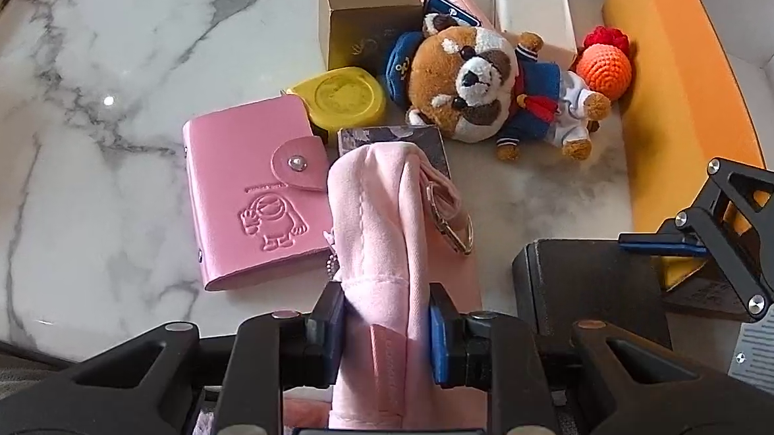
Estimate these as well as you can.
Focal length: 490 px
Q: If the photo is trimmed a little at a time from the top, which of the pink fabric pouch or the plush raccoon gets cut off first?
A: the plush raccoon
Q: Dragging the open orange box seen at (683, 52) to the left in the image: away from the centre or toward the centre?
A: toward the centre
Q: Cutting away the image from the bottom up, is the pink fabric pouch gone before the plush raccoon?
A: yes
